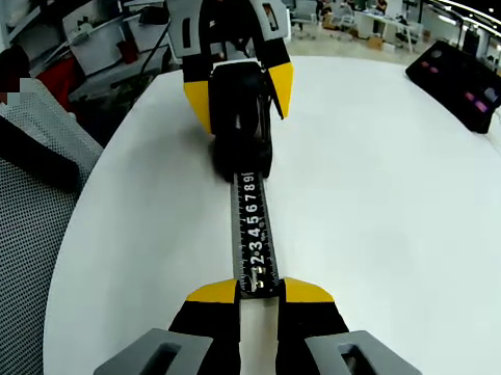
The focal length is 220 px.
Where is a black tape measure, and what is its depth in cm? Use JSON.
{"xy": [256, 270], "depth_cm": 12.4}
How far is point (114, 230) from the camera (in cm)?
16.2
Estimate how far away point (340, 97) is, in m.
0.285
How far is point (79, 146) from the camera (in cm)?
22.2
